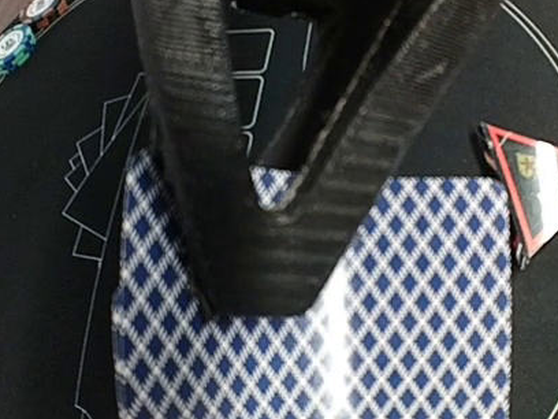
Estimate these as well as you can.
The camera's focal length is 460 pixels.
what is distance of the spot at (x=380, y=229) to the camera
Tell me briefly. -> From where the picture was taken, the spot at (x=380, y=229) is about 2.6in away.
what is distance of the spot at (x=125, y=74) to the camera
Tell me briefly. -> From where the picture was taken, the spot at (x=125, y=74) is about 10.2in away.
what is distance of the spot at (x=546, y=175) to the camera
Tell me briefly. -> From where the picture was taken, the spot at (x=546, y=175) is about 6.8in away.
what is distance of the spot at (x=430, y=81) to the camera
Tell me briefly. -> From where the picture was taken, the spot at (x=430, y=81) is about 2.3in away.
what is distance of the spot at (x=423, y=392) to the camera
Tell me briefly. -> From where the picture was taken, the spot at (x=423, y=392) is about 2.4in away.
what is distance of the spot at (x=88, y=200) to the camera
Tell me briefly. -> From where the picture was taken, the spot at (x=88, y=200) is about 8.9in away.
